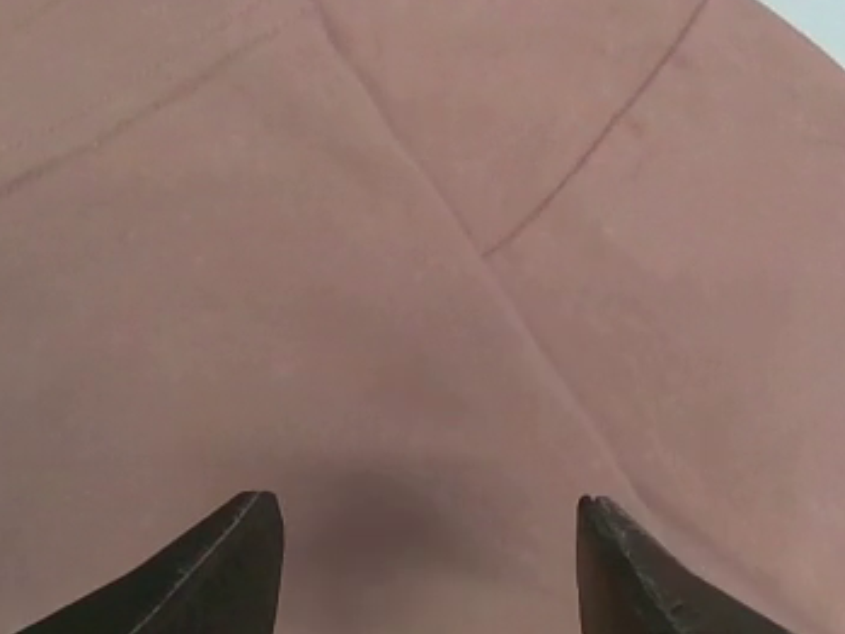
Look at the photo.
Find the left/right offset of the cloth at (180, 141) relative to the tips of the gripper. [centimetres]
5.2 centimetres left to line up with the cloth at (180, 141).
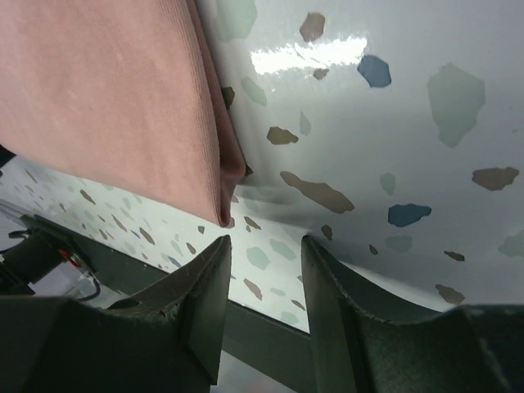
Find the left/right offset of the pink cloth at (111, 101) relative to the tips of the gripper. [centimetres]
6.2 centimetres left to line up with the pink cloth at (111, 101).
